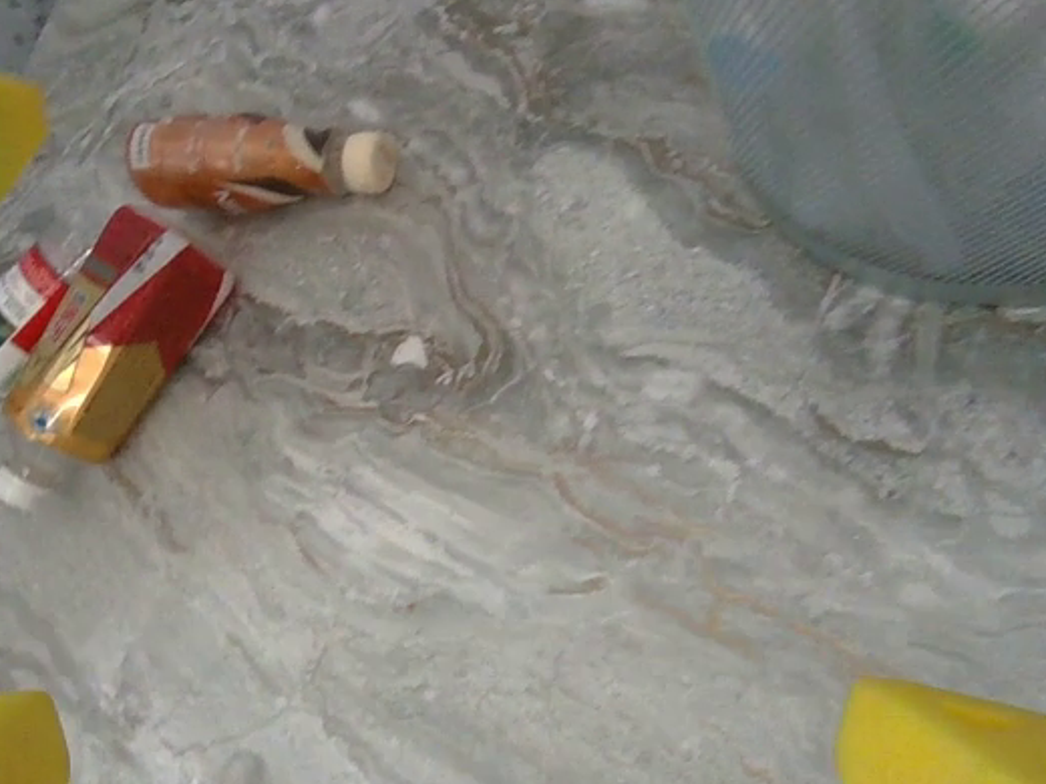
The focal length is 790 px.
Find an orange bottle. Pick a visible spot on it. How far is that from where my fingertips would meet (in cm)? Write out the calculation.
Where the fingertips would meet: at (452, 724), depth ≈ 9.3 cm
Orange bottle: at (236, 163), depth ≈ 44.1 cm
Forward = object depth - fingertip depth = 44.1 - 9.3 = 34.8 cm
Right of the fingertips ≈ -11.8 cm
Down from the fingertips ≈ -18.4 cm
Total distance = sqrt(forward^2 + right^2 + down^2) = sqrt(34.8^2 + (-11.8)^2 + (-18.4)^2) = 41.1 cm
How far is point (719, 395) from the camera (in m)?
0.317
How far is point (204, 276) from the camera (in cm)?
44.6
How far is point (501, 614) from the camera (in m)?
0.327
